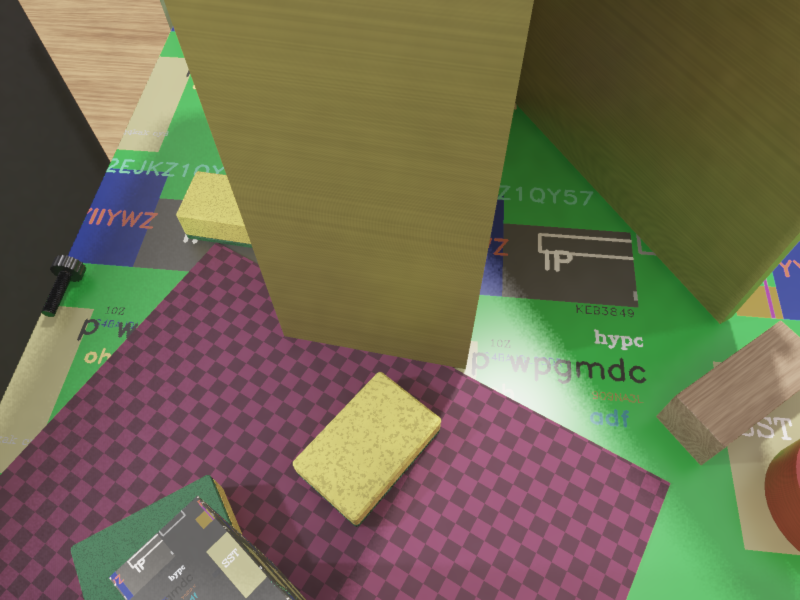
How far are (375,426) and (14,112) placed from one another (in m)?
0.70

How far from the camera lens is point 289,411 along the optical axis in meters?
0.54

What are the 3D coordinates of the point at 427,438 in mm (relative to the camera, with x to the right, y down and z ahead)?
(22, 110, 500)

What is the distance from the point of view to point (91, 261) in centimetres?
62.2

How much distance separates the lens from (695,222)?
0.55 m

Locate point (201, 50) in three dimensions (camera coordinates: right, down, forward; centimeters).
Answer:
(-9.8, -12.4, 31.2)

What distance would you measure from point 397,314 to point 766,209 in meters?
0.29

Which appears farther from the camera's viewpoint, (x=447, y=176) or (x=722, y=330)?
(x=722, y=330)

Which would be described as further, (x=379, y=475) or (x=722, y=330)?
(x=722, y=330)

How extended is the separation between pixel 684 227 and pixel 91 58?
1.85 m

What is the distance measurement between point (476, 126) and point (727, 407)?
321 millimetres

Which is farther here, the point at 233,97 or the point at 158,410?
the point at 158,410

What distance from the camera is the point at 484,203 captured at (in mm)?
365

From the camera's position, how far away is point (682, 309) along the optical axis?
1.921 feet

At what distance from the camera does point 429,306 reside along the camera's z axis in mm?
476

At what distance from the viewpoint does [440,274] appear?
17.18 inches

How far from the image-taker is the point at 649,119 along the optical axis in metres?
0.54
